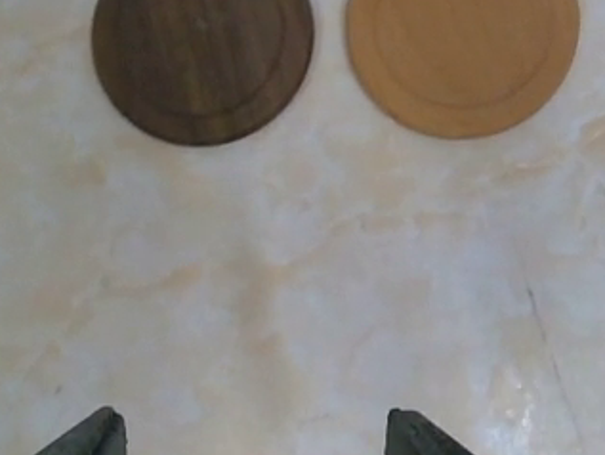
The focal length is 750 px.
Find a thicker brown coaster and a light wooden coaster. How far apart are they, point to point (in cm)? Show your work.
Thicker brown coaster: pixel (203, 39), depth ≈ 29.8 cm
Light wooden coaster: pixel (460, 16), depth ≈ 28.9 cm
Difference across the image ≈ 10.1 cm
Depth difference = 29.8 − 28.9 = 0.9 cm
Straight-line distance = √(difference across the image² + depth difference²) = √(10.1² + 0.9²) = 10.1 cm
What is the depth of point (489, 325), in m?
0.292
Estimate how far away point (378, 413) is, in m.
0.294
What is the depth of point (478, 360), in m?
0.292
